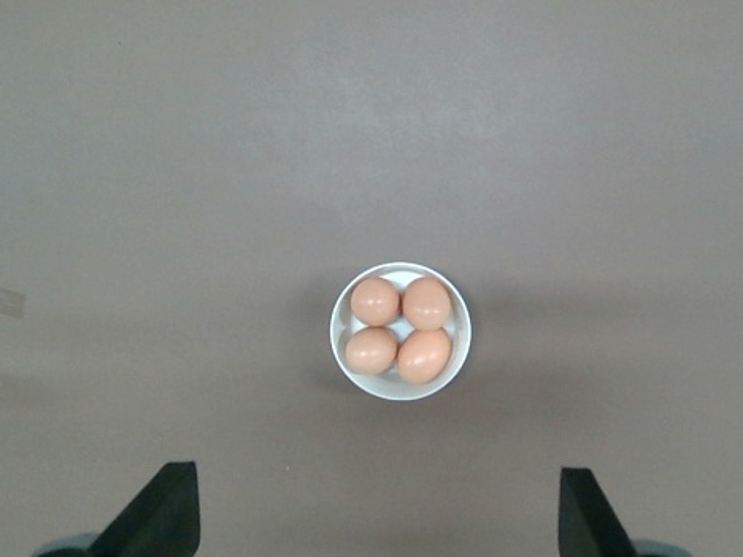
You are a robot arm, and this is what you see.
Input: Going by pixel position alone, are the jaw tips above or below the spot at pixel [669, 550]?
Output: above
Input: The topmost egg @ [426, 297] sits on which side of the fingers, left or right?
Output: right
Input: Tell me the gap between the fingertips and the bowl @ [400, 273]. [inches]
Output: around 15.0 inches
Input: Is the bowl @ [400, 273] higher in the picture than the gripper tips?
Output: yes
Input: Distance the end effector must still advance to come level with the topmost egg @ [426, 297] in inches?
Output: around 13.8 inches
